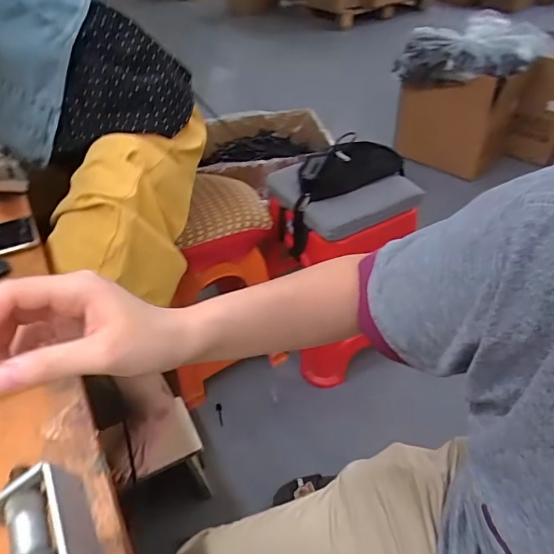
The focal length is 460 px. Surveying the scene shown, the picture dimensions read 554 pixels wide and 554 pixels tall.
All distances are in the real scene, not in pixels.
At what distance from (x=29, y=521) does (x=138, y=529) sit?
81.1cm

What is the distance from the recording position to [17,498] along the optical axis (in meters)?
0.29

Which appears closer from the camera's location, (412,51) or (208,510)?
(208,510)

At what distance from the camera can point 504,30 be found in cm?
183.6

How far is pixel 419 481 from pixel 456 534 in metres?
0.08

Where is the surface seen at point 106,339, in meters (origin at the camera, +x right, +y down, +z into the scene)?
(-0.097, 0.035, 0.259)

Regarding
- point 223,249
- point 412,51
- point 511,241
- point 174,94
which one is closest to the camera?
point 511,241

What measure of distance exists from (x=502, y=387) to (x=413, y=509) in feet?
0.75

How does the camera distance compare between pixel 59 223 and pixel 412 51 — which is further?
pixel 412 51

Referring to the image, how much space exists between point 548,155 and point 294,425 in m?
1.84

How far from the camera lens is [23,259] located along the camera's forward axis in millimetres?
600

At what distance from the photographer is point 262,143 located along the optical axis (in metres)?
1.61

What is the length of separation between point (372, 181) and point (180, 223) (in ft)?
1.63

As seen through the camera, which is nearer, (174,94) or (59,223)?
(59,223)

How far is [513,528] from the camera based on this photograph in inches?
10.64

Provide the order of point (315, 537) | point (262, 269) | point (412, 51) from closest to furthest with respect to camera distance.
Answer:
1. point (315, 537)
2. point (262, 269)
3. point (412, 51)

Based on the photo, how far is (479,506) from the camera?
0.29 meters

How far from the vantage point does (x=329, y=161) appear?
1038 millimetres

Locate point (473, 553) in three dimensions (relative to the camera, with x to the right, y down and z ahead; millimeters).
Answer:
(157, 220, 362)

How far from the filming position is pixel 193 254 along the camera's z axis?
3.213 feet

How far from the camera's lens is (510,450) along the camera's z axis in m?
0.26

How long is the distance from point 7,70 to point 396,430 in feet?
3.73

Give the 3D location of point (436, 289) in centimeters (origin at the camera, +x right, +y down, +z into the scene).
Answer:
(10.6, 0.8, 30.1)
